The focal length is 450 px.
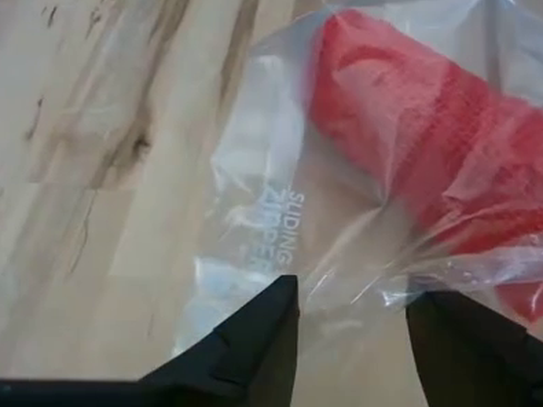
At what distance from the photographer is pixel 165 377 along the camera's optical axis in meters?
0.06

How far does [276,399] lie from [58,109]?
167 mm

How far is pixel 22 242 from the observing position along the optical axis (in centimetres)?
16.4

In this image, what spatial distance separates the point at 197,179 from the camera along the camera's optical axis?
0.562 feet

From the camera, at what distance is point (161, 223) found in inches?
6.42

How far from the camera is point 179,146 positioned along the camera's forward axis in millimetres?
180

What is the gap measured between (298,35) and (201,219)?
0.10 meters

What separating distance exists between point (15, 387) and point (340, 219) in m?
0.13

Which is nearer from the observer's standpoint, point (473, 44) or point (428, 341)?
point (428, 341)

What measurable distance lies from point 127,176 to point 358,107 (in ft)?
0.30

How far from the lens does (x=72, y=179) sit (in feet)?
0.58

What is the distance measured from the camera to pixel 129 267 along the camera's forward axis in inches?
6.11

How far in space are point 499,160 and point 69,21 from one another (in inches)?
8.08

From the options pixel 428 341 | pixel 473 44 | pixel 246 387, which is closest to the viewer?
pixel 246 387

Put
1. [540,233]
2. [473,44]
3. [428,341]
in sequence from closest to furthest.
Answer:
[428,341], [540,233], [473,44]

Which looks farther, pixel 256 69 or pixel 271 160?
pixel 256 69

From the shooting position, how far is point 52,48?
0.21m

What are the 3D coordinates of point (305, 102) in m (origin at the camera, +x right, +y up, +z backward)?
(0.014, 0.041, -0.184)

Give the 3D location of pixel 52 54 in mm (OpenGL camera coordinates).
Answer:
(-100, 69, -213)

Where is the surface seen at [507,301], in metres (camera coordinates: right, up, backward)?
(0.073, -0.030, -0.131)

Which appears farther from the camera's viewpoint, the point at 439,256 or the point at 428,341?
the point at 439,256

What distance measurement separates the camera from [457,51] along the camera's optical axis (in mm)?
195

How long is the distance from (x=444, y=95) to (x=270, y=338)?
0.366 feet
